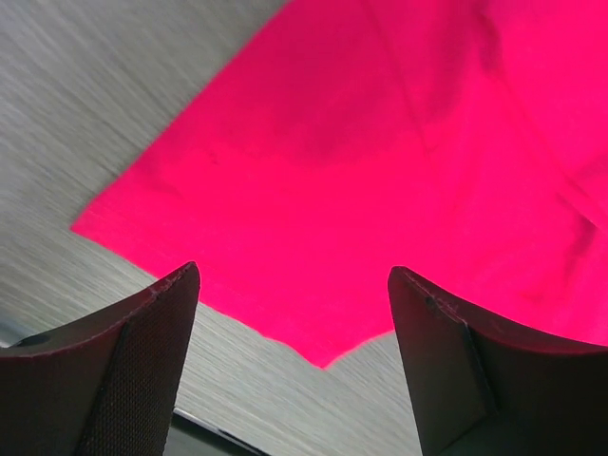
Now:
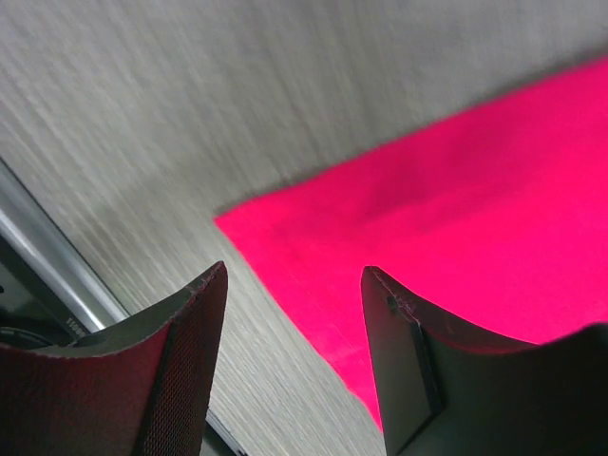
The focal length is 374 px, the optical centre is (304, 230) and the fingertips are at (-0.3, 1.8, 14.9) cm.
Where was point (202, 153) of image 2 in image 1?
[33, 174]
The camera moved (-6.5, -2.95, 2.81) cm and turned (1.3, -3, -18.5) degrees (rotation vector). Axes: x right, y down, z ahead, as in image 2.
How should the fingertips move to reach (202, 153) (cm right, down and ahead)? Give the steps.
Same point in image 1: (33, 174)
Lens distortion: small
Corrected for the turn = (33, 174) rotated by (-1.3, 3, 18.5) degrees = (92, 108)
Shift in x = 92 - 202 = -110 px
Pixels from centre = 92 - 304 = -212 px
Depth = (focal length * move right - pixels from centre * move ahead) / shift = (374 * (-6.5) - (-212) * 2.81) / (-110) = (-2431 - (-595.72)) / (-110) = -1835.28 / (-110) = 16.7 cm
Right of the camera = (x - centre x) * depth / focal length = (202 - 304) * 16.7 / 374 = -4.6 cm
Down from the camera = (y - centre y) * depth / focal length = (153 - 230) * 16.7 / 374 = -3.4 cm
From the fingertips = (right, down, depth) - fingertips = (-4.6, -3.4, 16.7) - (-0.3, 1.8, 14.9) = (-4.3, -5.2, 1.8) cm
Is that point where the fingertips would close? no
